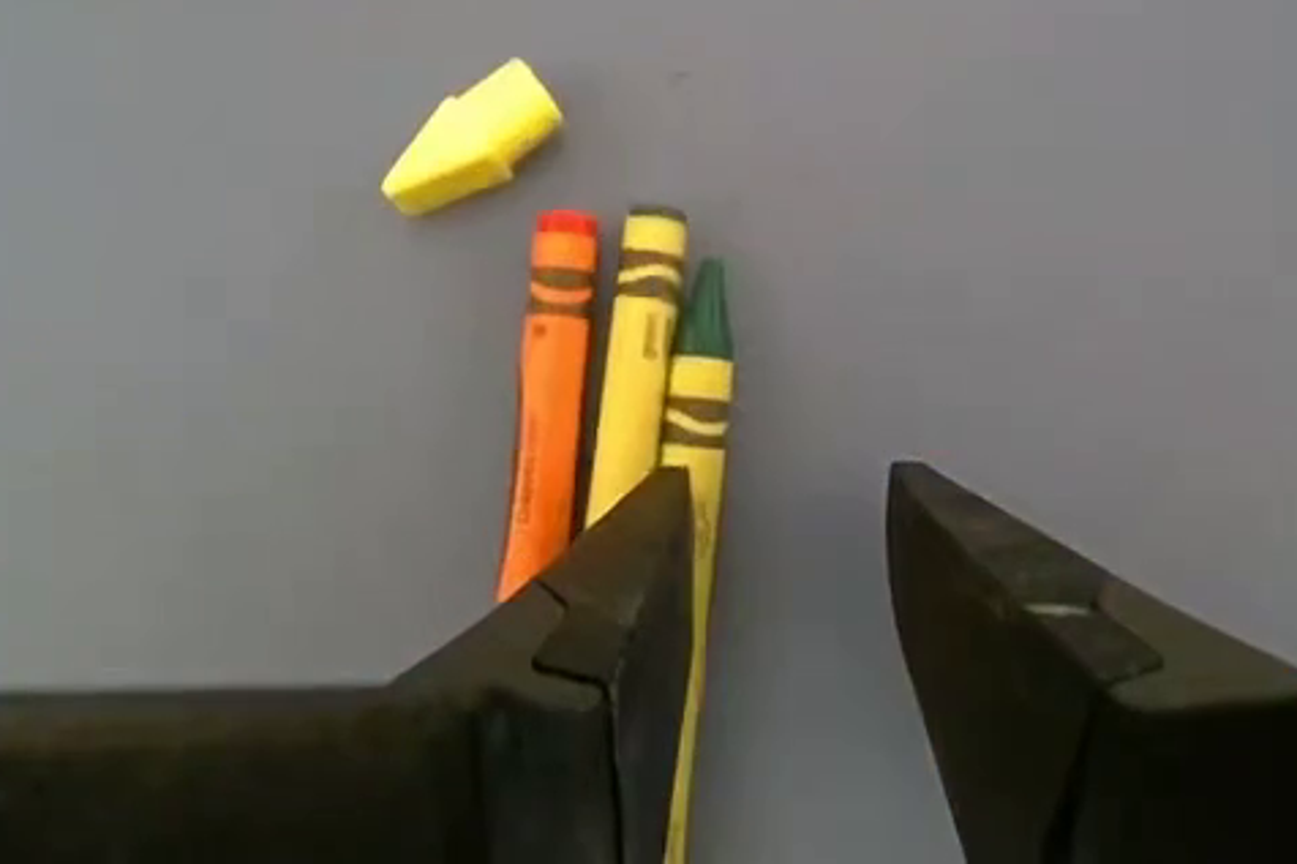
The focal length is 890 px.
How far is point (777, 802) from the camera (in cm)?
12.2
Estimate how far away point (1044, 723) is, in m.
0.066
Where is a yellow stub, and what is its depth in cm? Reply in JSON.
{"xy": [475, 140], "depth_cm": 12.1}
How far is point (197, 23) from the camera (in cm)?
13.1
